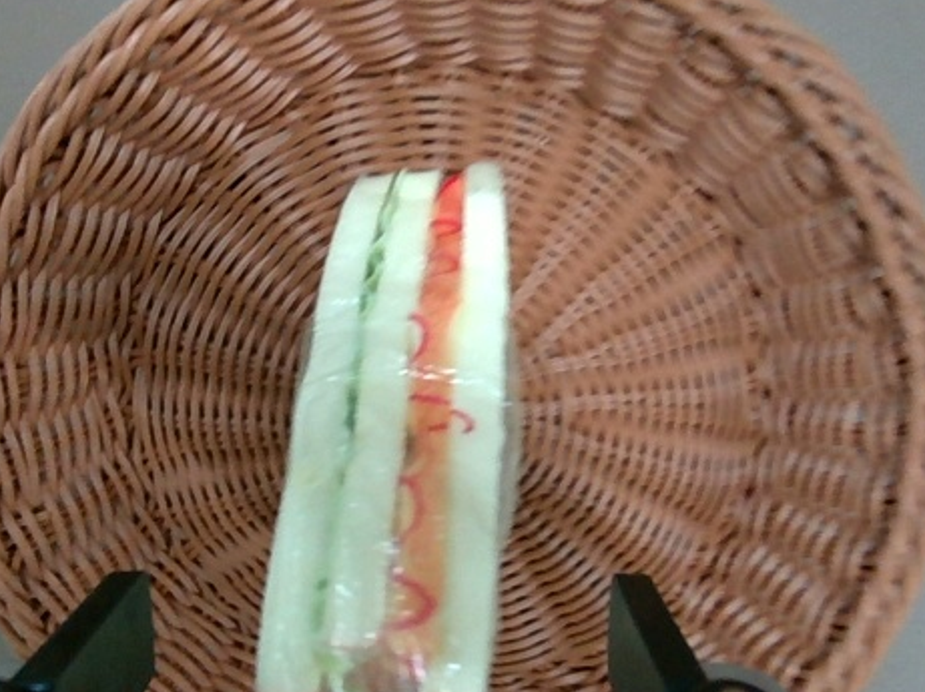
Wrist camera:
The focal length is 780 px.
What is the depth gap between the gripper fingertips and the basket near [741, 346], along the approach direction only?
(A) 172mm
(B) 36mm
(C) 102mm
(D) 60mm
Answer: C
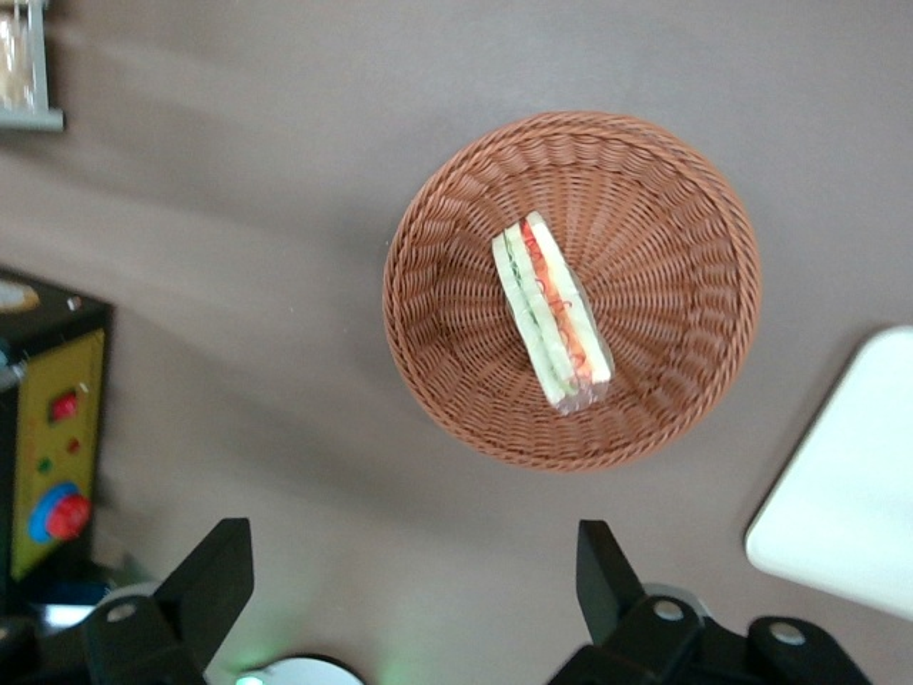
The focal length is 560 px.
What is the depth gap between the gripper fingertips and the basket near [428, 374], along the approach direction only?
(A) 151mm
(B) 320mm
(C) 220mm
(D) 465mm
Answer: B
